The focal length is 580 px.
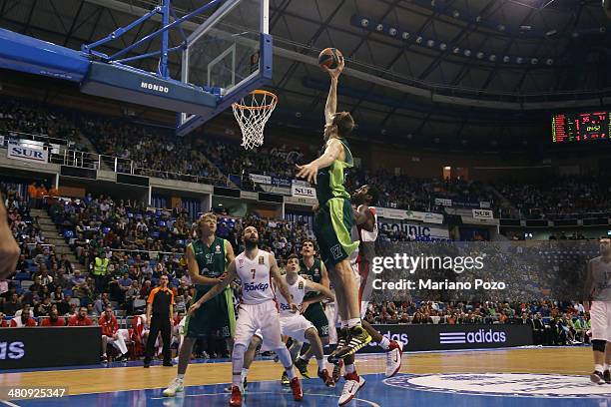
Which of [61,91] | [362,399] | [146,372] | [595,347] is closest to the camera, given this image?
[362,399]

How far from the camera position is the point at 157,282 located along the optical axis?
1980 cm

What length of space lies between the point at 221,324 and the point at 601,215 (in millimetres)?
37523

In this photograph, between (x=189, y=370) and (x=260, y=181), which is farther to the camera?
(x=260, y=181)

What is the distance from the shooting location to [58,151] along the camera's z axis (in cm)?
2564

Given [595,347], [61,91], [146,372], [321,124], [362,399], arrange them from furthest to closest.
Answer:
[321,124]
[61,91]
[146,372]
[595,347]
[362,399]

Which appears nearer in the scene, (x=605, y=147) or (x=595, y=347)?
(x=595, y=347)

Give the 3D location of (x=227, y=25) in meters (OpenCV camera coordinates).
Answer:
(-1.48, -3.37, 11.02)

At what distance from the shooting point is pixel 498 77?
38.5 metres

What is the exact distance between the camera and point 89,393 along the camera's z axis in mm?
7531

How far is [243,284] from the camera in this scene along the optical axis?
7.00 m

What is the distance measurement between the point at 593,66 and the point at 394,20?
15366mm

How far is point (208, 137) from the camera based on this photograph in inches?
1373

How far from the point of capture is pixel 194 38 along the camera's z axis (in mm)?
11852

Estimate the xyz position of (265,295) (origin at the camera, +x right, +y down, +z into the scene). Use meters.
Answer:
(-0.49, 1.11, 7.00)

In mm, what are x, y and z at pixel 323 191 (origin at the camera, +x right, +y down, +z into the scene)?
(172, -116, 5426)

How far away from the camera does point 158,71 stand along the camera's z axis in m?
10.3

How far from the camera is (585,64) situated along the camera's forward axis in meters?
38.0

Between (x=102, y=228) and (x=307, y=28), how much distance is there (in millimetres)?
14953

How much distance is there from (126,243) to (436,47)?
21.2 meters

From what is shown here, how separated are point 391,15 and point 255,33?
23.1m

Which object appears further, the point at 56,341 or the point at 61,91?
the point at 61,91

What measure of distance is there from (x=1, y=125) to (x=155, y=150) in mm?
7426
